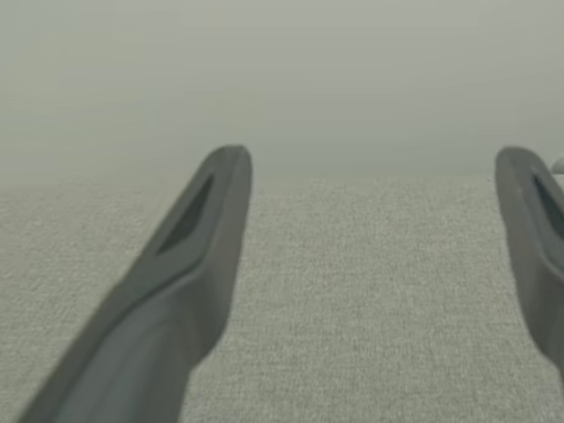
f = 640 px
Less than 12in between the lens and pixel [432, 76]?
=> Nope.
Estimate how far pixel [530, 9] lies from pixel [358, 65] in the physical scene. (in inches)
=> 8.1in.
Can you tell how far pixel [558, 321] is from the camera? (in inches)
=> 3.0in.
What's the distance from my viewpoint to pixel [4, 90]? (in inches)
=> 31.9in.
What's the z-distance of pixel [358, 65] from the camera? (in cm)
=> 72.5cm.
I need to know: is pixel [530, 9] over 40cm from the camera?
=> Yep.
